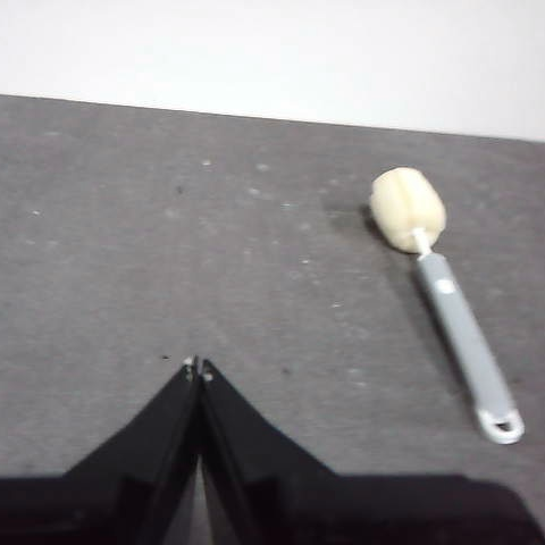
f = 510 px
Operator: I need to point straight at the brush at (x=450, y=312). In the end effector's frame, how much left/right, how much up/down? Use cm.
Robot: 16.8 cm right / 7.4 cm down.
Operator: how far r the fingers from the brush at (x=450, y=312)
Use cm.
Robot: Roughly 27.1 cm.
